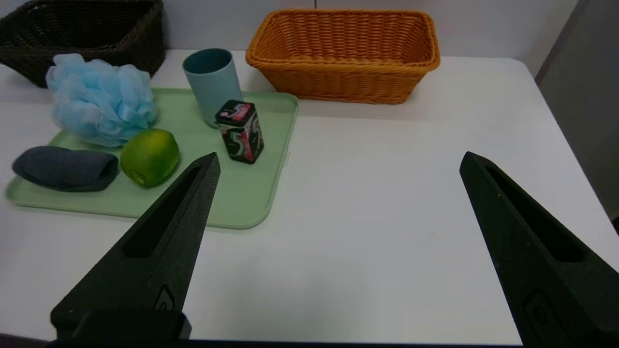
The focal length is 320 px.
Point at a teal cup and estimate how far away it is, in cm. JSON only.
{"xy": [205, 83], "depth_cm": 42.2}
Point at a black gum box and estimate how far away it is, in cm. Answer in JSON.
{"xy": [237, 115], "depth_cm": 39.5}
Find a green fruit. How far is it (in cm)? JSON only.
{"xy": [149, 153], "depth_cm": 39.2}
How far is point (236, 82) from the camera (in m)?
0.457
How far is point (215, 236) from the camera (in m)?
0.376
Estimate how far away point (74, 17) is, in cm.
64.4
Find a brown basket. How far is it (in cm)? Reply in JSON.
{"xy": [351, 65], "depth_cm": 44.7}
